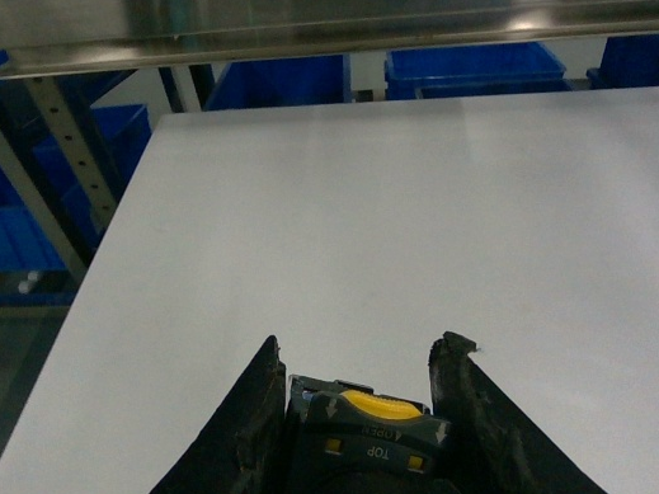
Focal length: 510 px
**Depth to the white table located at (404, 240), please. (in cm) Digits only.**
43.6

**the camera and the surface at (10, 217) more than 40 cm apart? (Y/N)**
Y.

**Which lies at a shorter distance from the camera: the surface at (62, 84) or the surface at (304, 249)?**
surface at (304, 249)

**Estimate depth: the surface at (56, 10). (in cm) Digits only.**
47.0

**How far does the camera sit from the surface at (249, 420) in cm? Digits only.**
7.2

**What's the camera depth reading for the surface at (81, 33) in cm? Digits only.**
48.5

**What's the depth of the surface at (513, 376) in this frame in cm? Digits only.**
34.5

